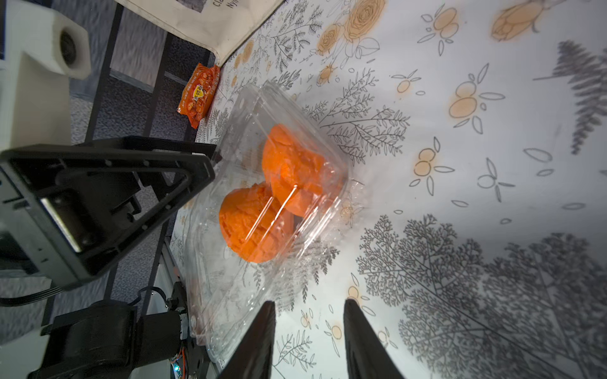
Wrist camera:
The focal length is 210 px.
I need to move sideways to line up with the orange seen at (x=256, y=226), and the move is 4.1 centimeters to the left.
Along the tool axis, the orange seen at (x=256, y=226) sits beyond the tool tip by 7.6 centimeters.
